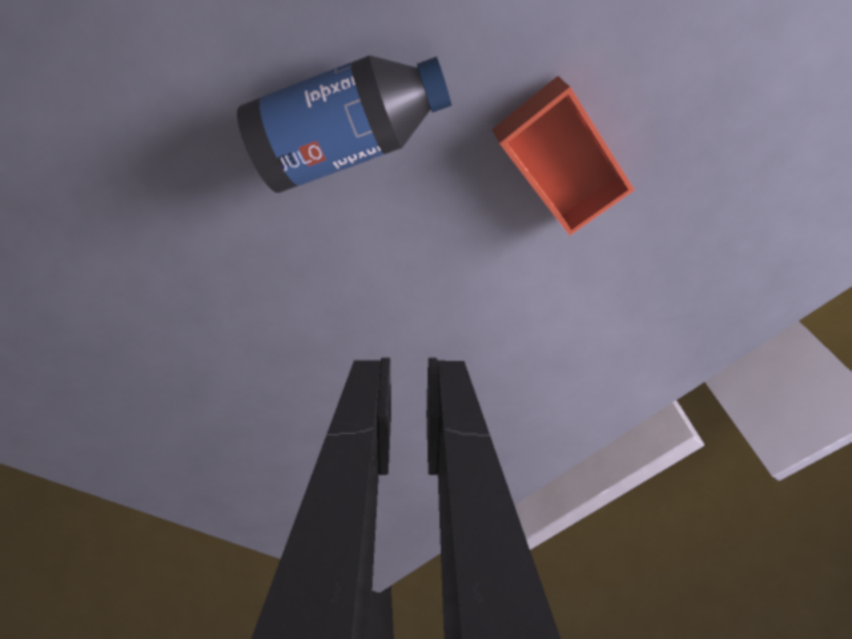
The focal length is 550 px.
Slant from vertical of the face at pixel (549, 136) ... 90°
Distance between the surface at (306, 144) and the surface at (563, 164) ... 19 cm
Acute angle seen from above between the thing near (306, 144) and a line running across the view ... 18°
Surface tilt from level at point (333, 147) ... 11°
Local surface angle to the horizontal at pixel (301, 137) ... 13°
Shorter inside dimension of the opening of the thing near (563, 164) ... 5 cm
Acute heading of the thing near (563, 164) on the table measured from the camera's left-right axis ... 51°
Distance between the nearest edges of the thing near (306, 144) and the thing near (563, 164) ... 4 cm
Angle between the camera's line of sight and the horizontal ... 52°
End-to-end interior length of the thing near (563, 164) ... 9 cm
